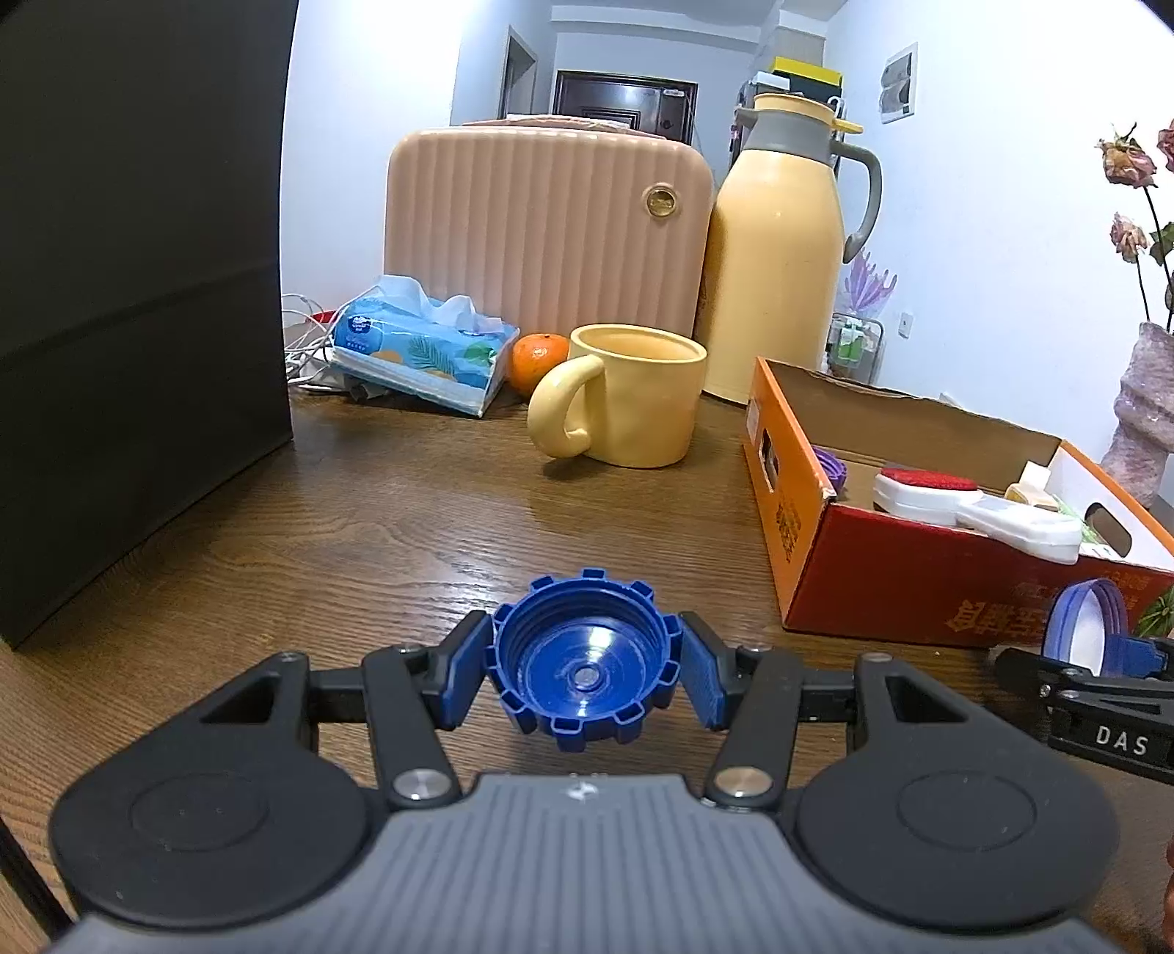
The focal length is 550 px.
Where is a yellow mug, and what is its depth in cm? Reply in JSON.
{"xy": [621, 398], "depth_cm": 34.4}
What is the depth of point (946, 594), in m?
0.213
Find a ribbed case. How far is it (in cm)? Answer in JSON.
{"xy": [536, 223], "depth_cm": 44.7}
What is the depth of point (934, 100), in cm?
130.2
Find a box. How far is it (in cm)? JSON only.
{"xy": [858, 571], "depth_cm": 21.5}
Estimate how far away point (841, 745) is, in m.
0.182
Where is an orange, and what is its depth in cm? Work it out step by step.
Location: (536, 352)
Edge pixels: (509, 382), (556, 334)
Size in pixels = sqrt((556 - 509)^2 + (382 - 334)^2) = 67 px
Physical size: about 5.6 cm
Depth = focal length * physical size / size in pixels = 550 * 5.6 / 67 = 46.0 cm
